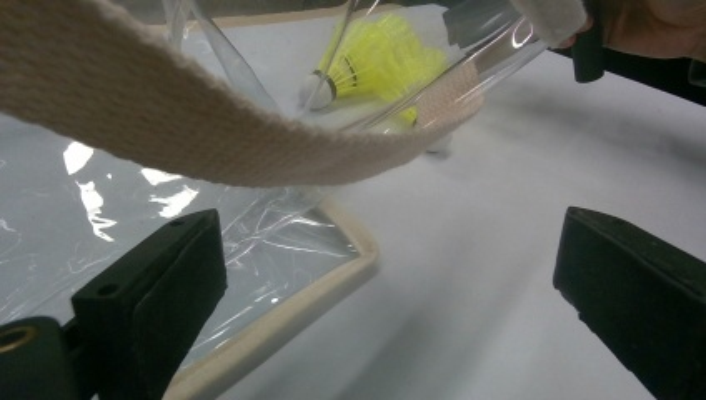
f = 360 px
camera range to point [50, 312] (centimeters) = 14.0
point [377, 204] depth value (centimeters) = 22.0
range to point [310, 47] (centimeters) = 39.8
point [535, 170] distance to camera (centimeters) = 27.9
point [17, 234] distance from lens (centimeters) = 16.4
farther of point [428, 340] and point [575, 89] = point [575, 89]
